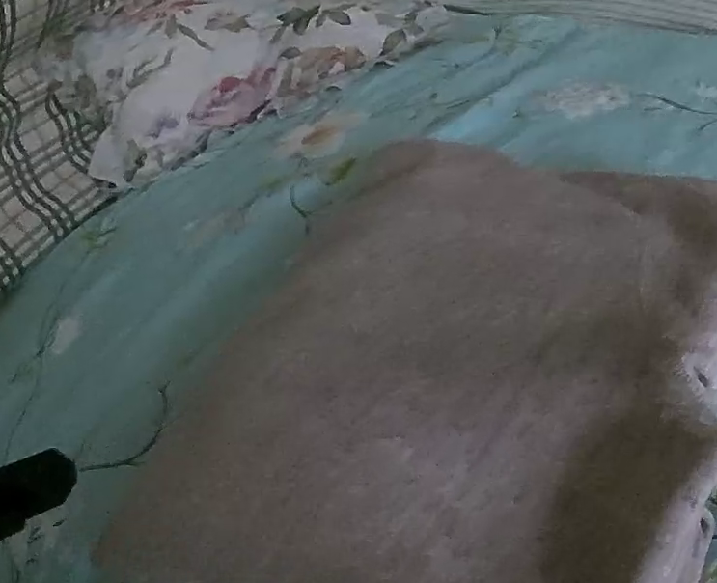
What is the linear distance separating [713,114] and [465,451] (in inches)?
13.87

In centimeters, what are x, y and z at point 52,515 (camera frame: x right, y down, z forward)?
(-16.8, 10.6, 27.0)

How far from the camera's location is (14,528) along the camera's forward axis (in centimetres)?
14.0

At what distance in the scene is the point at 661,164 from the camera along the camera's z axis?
360mm

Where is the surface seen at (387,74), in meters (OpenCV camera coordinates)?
(0.022, -0.226, 0.591)

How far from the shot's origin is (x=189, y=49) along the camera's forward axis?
588 millimetres

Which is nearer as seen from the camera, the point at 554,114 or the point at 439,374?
the point at 439,374

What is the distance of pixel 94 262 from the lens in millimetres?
487

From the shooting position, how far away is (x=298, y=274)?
300 millimetres

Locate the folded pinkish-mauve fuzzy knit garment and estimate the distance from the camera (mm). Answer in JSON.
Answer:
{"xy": [442, 440], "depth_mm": 197}

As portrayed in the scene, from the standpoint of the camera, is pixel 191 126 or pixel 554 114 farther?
pixel 191 126

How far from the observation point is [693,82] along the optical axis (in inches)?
16.25

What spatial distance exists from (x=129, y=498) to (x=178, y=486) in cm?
2.6

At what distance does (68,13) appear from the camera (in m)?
0.544

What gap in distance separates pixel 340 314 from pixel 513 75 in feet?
1.140

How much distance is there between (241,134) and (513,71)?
275 mm

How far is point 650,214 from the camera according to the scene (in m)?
0.266
